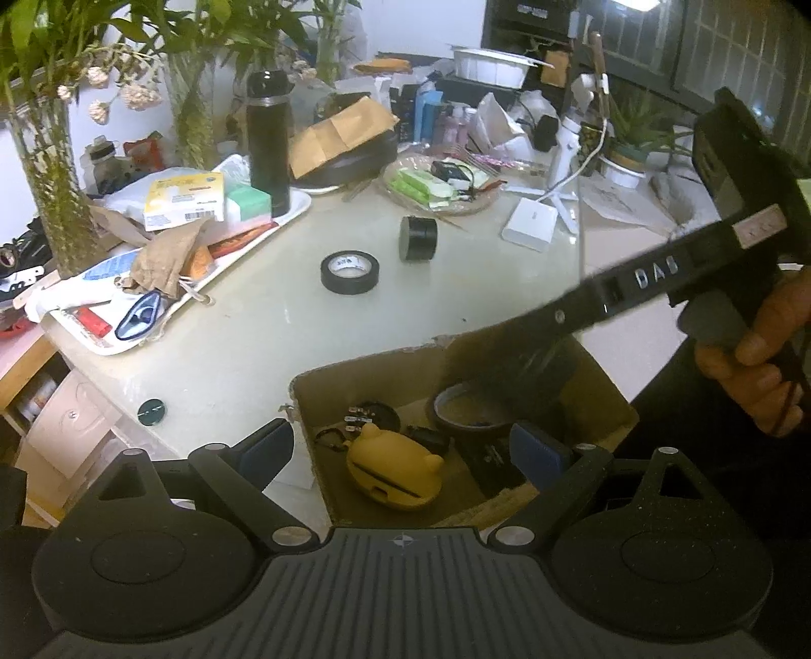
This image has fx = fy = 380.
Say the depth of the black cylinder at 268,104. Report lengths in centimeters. The depth is 44.0 centimeters.
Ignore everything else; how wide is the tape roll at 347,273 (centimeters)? I'd estimate 7.0 centimeters.
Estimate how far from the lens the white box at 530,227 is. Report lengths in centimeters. Estimated at 57.6 centimeters.
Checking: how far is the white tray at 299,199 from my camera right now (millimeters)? About 596 millimeters.
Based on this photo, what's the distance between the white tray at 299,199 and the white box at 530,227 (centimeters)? I'd say 39.0 centimeters.
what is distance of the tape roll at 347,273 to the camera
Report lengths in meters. 0.475 meters.
